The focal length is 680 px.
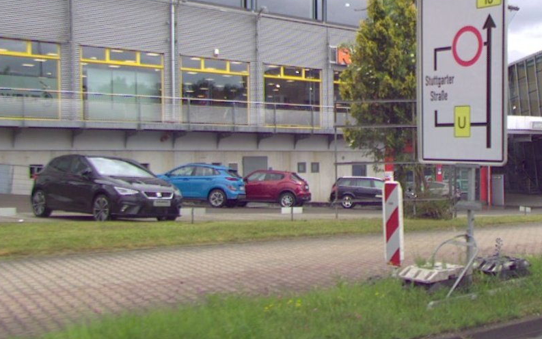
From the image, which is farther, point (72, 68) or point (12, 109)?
point (72, 68)

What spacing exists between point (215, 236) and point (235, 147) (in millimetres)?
18758

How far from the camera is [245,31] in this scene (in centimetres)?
3137

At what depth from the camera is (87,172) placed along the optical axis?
15.0 m

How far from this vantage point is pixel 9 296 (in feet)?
25.0

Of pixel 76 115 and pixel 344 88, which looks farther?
pixel 76 115

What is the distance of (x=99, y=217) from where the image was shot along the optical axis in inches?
568

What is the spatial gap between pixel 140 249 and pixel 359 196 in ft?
68.8

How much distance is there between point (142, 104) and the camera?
2725cm

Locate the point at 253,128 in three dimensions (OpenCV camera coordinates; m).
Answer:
(-0.67, -1.72, 29.91)

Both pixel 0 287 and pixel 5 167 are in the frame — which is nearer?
pixel 0 287

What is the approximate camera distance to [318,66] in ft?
110

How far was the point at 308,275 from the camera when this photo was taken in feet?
29.2

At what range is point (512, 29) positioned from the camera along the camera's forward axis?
692 cm

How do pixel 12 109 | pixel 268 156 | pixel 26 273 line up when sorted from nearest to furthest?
pixel 26 273
pixel 12 109
pixel 268 156

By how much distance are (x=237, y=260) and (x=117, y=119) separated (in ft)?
63.6

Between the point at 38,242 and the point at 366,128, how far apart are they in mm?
9317

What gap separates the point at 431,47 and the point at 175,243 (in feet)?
19.5

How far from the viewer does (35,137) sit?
26702 millimetres

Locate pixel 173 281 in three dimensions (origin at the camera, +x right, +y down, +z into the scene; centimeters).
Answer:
(-114, 129, 840)

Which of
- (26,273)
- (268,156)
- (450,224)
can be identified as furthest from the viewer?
(268,156)

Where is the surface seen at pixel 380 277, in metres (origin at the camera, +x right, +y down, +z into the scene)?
(1.28, 1.21, 7.80)

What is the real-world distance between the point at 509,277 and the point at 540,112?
1724 inches
